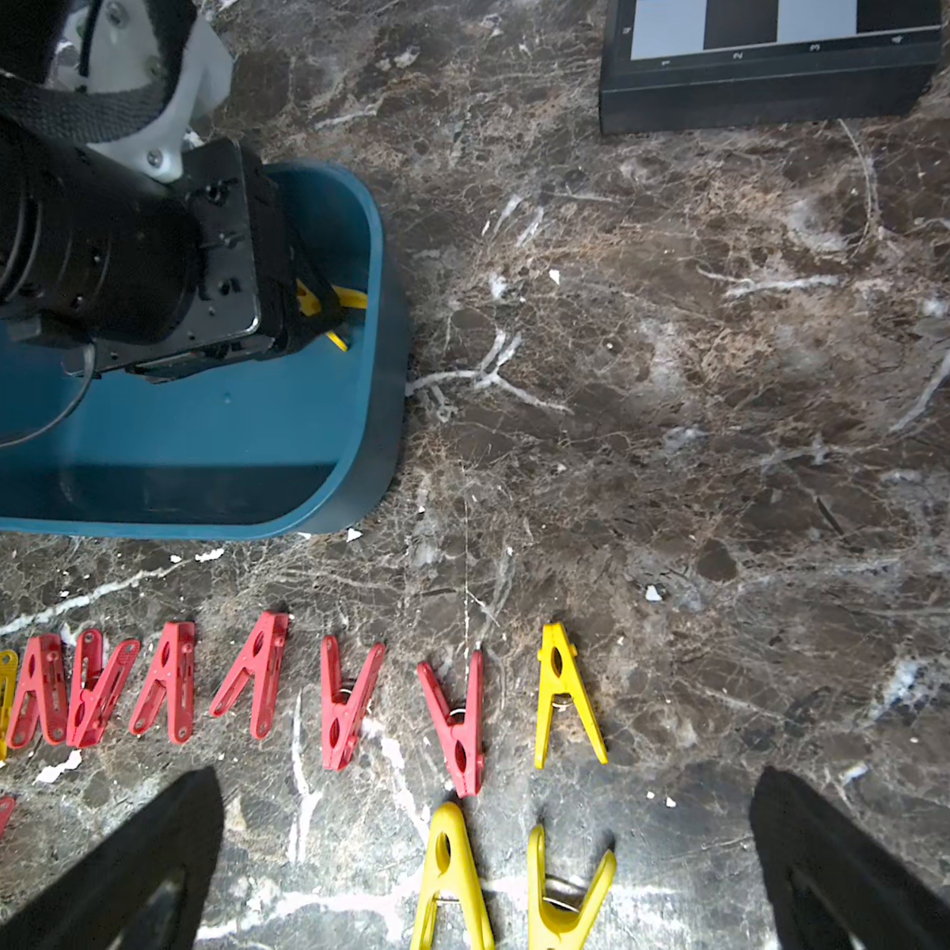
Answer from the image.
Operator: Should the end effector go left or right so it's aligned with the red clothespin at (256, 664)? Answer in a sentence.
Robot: From the hand's current position, the red clothespin at (256, 664) is to the left.
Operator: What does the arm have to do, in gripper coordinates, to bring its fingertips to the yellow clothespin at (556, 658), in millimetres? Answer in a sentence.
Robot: It's 31 mm to the right, 80 mm down and 118 mm forward.
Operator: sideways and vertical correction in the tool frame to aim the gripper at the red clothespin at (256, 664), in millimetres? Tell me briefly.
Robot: Move 113 mm to the left and 101 mm down.
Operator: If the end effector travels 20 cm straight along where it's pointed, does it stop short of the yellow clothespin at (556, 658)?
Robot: No
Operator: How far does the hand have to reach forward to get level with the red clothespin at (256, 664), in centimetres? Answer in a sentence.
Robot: The forward offset of the red clothespin at (256, 664) from the gripper's fingertips along the approach axis is 13.5 cm.
